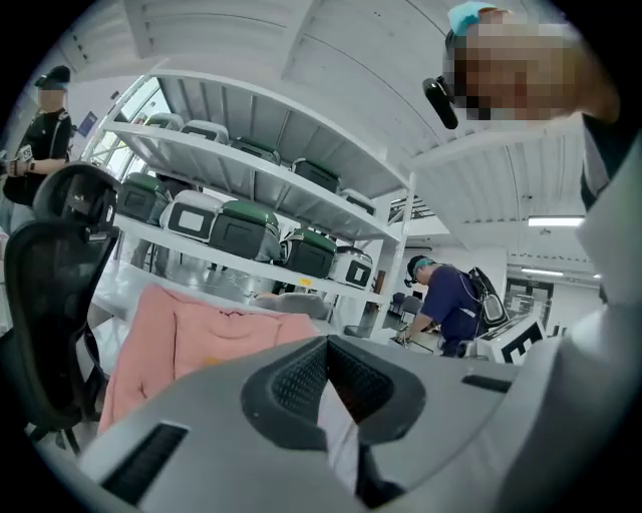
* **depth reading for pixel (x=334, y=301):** 144.6 centimetres.
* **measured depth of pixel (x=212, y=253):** 50.1 centimetres.
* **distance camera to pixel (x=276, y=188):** 78.6 centimetres.
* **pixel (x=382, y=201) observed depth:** 136.3 centimetres.
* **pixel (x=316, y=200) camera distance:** 78.4 centimetres.
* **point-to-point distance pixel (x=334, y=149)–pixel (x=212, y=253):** 92.8 centimetres.
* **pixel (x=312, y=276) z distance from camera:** 80.9 centimetres.
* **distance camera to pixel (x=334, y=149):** 86.1 centimetres.
